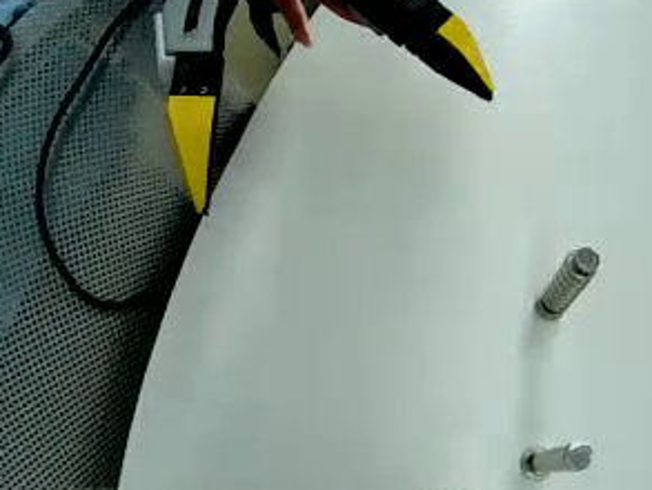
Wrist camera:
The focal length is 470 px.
Figure out whether point (495, 473) or point (432, 346) is nearer the camera. point (495, 473)
Check: point (617, 7) nearer than 10 cm to camera? (yes/no) no
How far apart are point (432, 346) and point (630, 18) in real space, point to point in centimeters? Digits only. 38.4
Depth estimate for point (294, 157), please. Answer in centimeters. Digits only. 29.7
Please report the distance between the lens and point (141, 346). Answer in centimeters. Digits only. 27.8
In terms of distance from the camera, does point (630, 18) exceed point (499, 270)? (yes/no) yes
I need the actual distance from point (617, 7) to point (141, 346), not the on-screen one. Answer in centimeters. Digits only. 50.4
